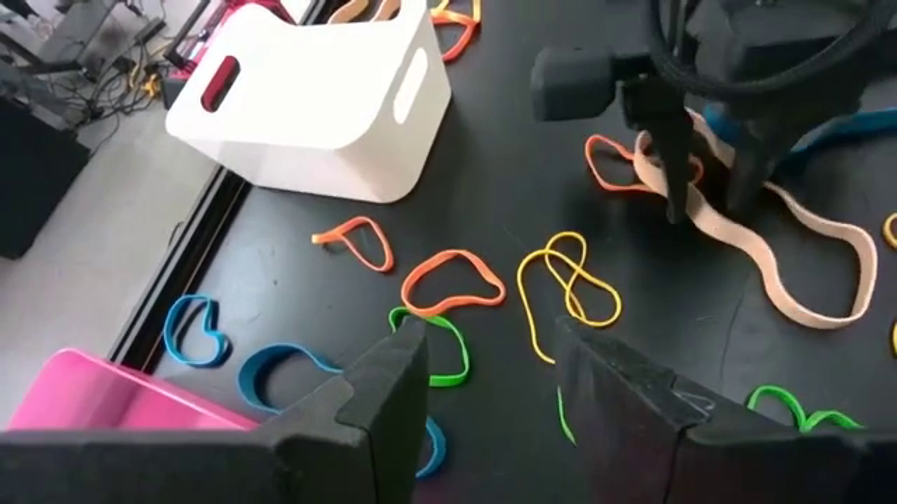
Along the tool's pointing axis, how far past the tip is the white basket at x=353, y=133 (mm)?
187
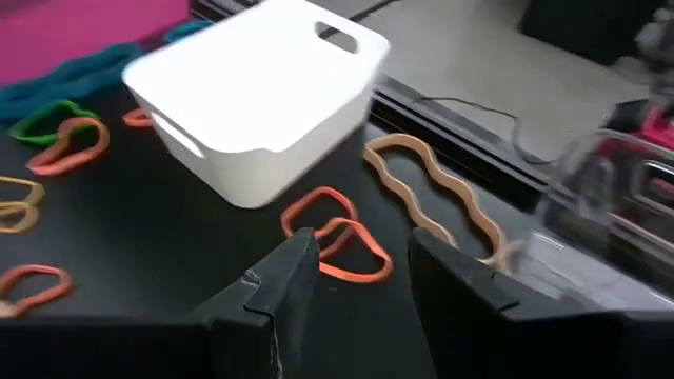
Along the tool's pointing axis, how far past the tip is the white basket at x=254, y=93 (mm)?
275
